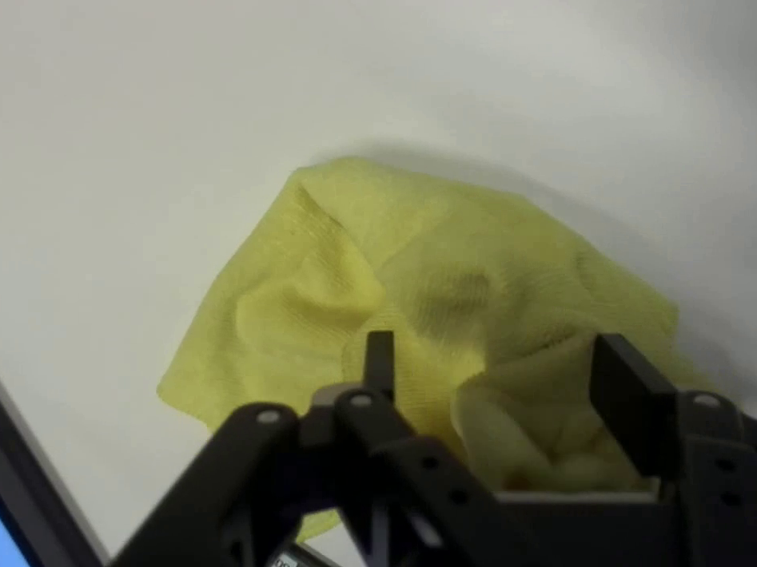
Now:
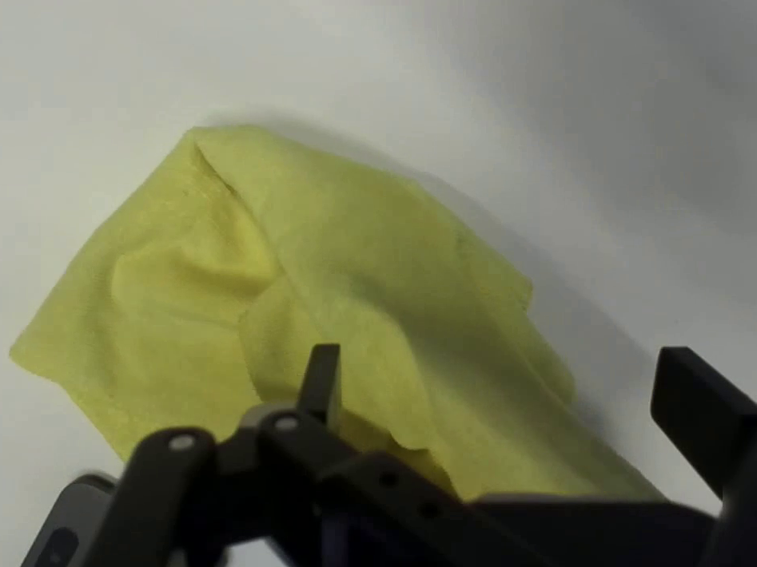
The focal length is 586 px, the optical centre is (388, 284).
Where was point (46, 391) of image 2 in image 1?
[187, 429]
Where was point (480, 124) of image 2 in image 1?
[604, 128]
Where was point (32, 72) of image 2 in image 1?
[162, 133]
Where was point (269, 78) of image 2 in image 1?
[369, 109]
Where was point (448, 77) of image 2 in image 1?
[561, 79]
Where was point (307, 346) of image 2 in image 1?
[415, 389]
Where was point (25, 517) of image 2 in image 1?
hidden
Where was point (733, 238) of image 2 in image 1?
out of view
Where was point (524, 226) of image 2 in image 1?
[669, 241]
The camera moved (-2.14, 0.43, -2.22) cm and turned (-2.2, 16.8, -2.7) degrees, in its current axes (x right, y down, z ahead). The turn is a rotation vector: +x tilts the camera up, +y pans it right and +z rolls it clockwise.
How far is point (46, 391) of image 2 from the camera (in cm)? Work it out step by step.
In image 1: (187, 429)
Lens distortion: small
Without the rotation = (187, 429) rotated by (2.2, -16.8, 2.7) degrees = (-38, 412)
Shift in x = -38 - 46 = -84 px
Pixels from centre = -38 - 388 = -426 px
Depth = (focal length × move right - pixels from centre × move ahead) / shift = (586 × (-2.14) - (-426) × (-2.22)) / (-84) = (-1254.04 - 945.72) / (-84) = -2199.76 / (-84) = 26.2 cm
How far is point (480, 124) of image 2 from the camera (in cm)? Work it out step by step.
In image 1: (604, 128)
Lens distortion: small
Without the rotation = (604, 128) rotated by (2.2, -16.8, 2.7) degrees = (432, 120)
Shift in x = 432 - 480 = -48 px
Pixels from centre = 432 - 388 = 44 px
Depth = (focal length × move right - pixels from centre × move ahead) / shift = (586 × (-2.14) - 44 × (-2.22)) / (-48) = (-1254.04 - (-97.68)) / (-48) = -1156.36 / (-48) = 24.1 cm
